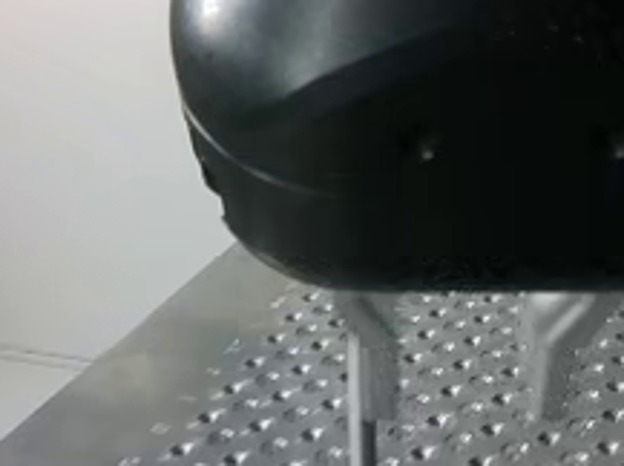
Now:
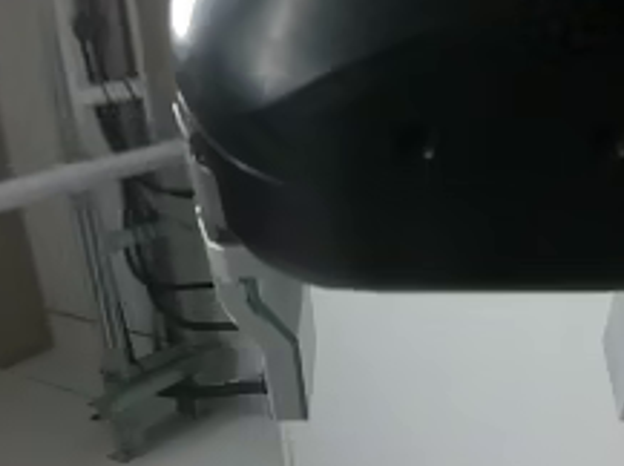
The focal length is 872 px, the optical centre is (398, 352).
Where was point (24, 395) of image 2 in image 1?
out of view
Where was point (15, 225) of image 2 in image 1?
out of view
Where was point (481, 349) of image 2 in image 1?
[163, 164]
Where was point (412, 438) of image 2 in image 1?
[105, 277]
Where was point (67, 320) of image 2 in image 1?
out of view
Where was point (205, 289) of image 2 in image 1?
out of view
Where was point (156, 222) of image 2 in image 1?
out of view
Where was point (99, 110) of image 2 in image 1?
out of view
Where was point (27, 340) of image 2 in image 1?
out of view
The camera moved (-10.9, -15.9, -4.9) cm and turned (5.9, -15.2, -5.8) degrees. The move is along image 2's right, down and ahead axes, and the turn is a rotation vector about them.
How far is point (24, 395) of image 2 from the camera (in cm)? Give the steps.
Match in image 1: out of view, so can't triangulate
Depth by eye ≈ 234.5 cm
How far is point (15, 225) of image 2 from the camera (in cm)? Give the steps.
Match in image 1: out of view, so can't triangulate
Depth by eye ≈ 244.9 cm
